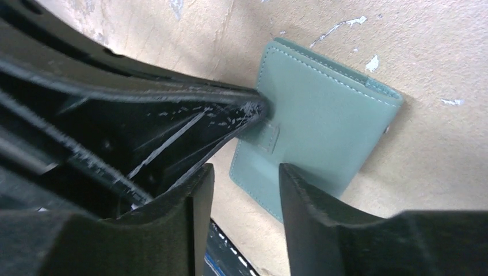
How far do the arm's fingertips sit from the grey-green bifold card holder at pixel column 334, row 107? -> roughly 2.4 in
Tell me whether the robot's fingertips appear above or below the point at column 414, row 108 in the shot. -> below
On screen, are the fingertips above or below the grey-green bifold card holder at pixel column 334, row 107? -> below
